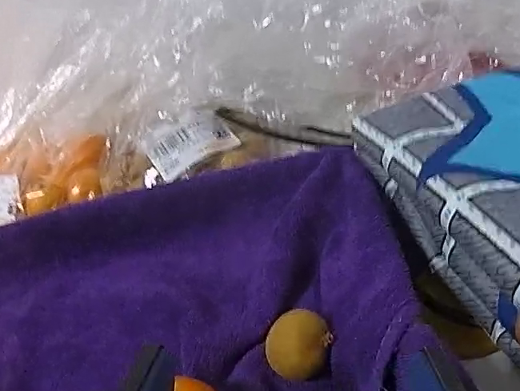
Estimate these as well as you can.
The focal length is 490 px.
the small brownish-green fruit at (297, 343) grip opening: 23 mm
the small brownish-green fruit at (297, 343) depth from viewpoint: 173 mm
